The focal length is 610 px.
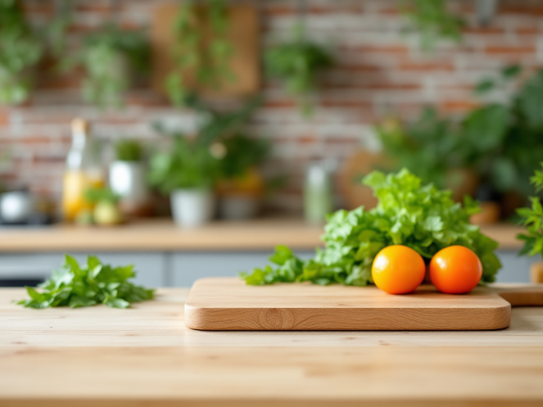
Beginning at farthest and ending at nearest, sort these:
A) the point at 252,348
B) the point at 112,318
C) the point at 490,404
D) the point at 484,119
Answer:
the point at 484,119 → the point at 112,318 → the point at 252,348 → the point at 490,404

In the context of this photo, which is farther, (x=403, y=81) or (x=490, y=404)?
(x=403, y=81)

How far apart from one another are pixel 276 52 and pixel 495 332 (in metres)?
1.94

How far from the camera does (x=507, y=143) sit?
255 centimetres

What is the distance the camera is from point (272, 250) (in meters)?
2.26

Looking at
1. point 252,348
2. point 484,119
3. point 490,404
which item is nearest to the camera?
point 490,404

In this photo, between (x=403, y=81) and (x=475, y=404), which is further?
(x=403, y=81)

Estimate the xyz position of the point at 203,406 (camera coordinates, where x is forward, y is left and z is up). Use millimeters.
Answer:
(720, 81, -241)

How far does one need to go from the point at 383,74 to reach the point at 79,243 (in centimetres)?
159

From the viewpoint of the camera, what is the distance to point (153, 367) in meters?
0.82

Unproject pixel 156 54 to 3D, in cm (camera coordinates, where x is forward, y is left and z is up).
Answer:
(286, 54, 70)

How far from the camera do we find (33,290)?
118 cm

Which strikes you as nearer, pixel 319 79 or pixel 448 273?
pixel 448 273

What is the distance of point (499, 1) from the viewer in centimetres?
283

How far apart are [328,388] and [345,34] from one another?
236 cm

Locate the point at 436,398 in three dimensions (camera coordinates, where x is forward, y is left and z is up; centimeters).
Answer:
(72, -20, -23)

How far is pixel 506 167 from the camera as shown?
97.4 inches

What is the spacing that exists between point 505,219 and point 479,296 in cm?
168

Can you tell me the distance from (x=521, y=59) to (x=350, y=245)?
2083 mm

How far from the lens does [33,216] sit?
99.5 inches

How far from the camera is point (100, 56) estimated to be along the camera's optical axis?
8.68 feet

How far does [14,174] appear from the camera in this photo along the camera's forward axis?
2.91 meters

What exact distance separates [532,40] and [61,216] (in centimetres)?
236
